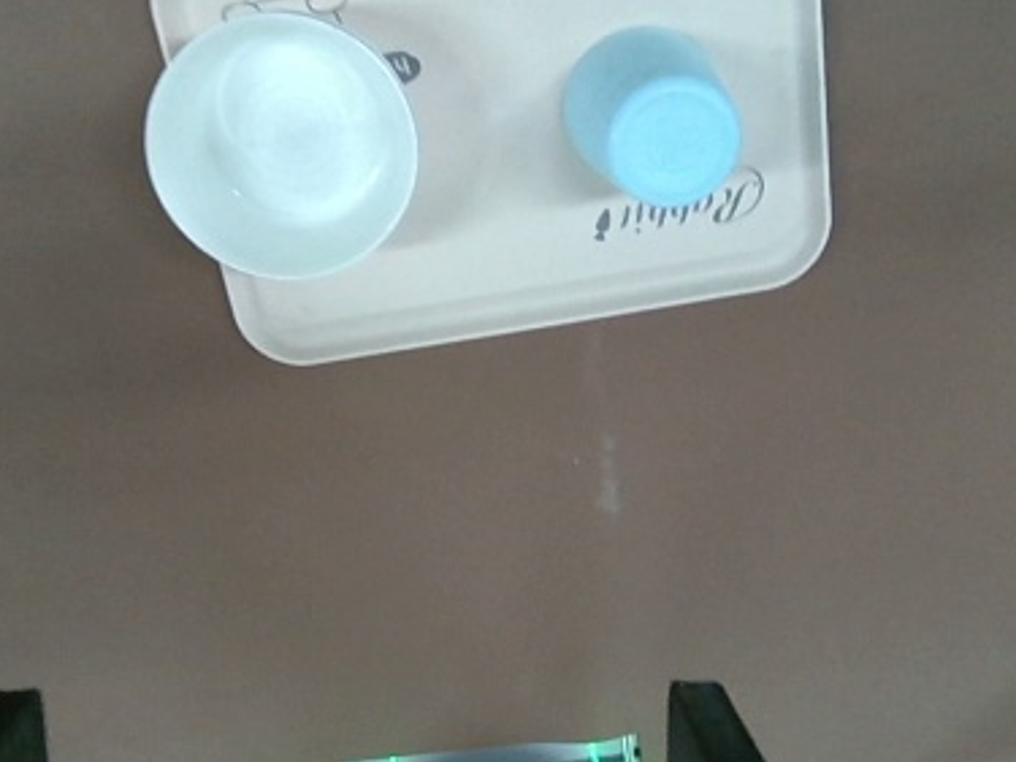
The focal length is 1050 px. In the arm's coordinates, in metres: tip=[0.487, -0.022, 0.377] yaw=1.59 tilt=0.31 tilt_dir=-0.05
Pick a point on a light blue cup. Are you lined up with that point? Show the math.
Light blue cup: pixel (651, 117)
Going straight down, the gripper lands at: (418, 158)
Offset right in the image ≈ 0.095 m
Offset up in the image ≈ 0.024 m
Image right, in the arm's axes = (cos(yaw), sin(yaw)) = (cos(1.59), sin(1.59)) = (-0.019, 1.000)
Image up, in the arm's axes = (-sin(yaw), cos(yaw)) = (-1.000, -0.019)
Move = offset right × image right + offset up × image up = 0.095 × (-0.019, 1.000) + 0.024 × (-1.000, -0.019) = (-0.026, 0.095) m
Goal = tip + move = (0.487, -0.022) + (-0.026, 0.095) = (0.461, 0.073) m
Length of the move = √((-0.026)² + 0.095²) = 0.098 m
Lined up (within 0.02 m)? 0.098 ≥ 0.02, so no
